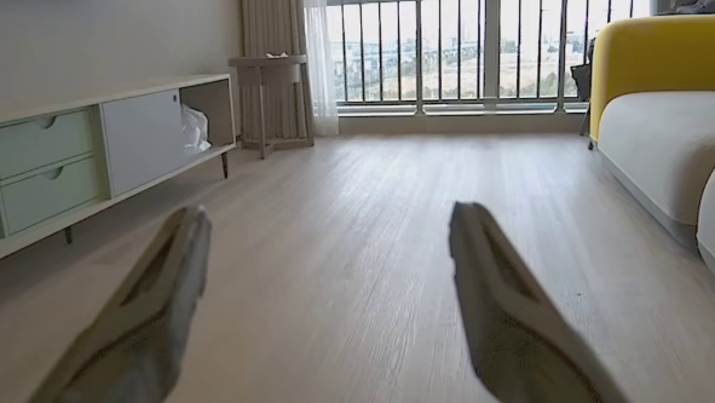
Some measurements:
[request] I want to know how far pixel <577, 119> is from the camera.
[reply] 334.2 cm
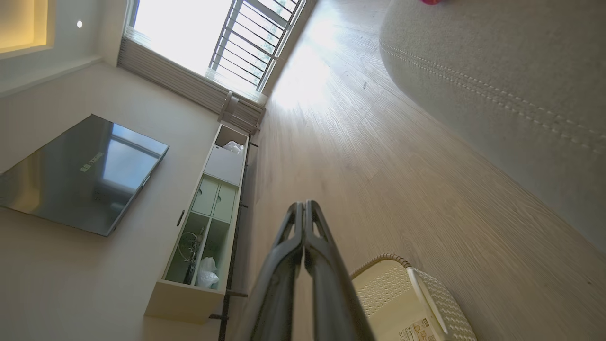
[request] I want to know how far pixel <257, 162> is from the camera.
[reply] 255.6 cm
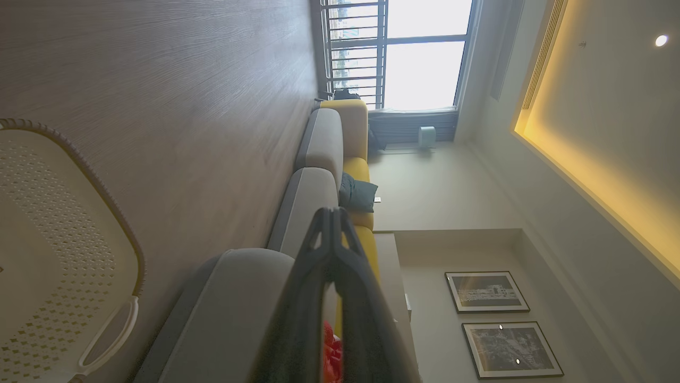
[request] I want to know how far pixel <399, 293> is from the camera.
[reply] 184.7 cm
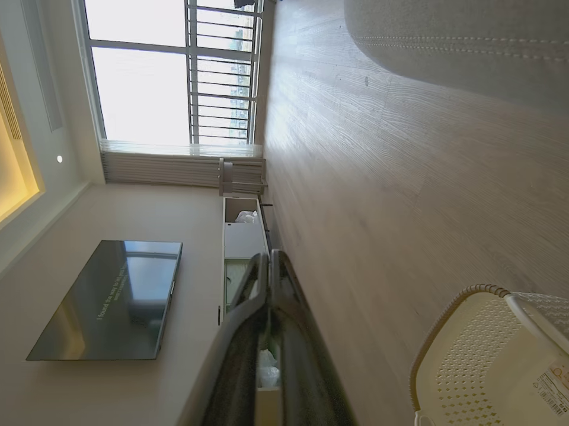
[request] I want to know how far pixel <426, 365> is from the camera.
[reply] 48.7 cm
